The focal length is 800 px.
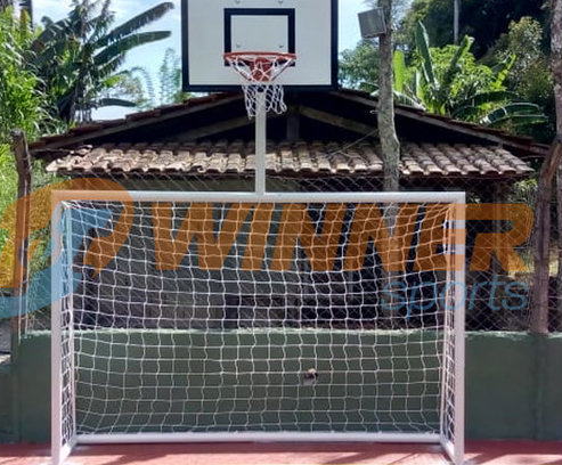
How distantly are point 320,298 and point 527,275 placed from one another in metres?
2.84

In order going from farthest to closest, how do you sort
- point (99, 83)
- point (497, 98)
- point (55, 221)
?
point (99, 83) > point (497, 98) > point (55, 221)

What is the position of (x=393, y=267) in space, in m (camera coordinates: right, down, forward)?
(1.14, 0.35, 8.09)

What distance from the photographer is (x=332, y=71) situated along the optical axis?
6.97m

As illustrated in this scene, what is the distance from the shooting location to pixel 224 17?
669cm

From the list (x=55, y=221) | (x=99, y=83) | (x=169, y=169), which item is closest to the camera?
(x=55, y=221)

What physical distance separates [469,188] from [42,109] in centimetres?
1300

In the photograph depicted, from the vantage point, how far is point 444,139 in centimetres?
1026

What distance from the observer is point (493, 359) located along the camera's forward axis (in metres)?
5.94

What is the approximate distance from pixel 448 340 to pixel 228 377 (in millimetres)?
1654

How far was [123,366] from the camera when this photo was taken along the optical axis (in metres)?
6.08

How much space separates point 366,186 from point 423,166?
73 centimetres

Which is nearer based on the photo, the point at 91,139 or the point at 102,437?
the point at 102,437

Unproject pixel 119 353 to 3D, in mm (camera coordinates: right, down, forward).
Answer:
(-1230, 921, 6072)

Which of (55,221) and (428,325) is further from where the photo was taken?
(428,325)

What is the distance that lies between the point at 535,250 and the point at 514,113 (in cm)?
1304

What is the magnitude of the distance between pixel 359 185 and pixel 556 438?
3.98m

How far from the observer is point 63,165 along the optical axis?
874 centimetres

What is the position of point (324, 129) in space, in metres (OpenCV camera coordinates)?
(0.57, -1.37, 10.51)

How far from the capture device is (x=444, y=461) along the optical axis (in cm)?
560

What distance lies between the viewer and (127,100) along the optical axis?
26.8 m

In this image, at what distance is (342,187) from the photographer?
913 centimetres

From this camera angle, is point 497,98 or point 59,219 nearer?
point 59,219
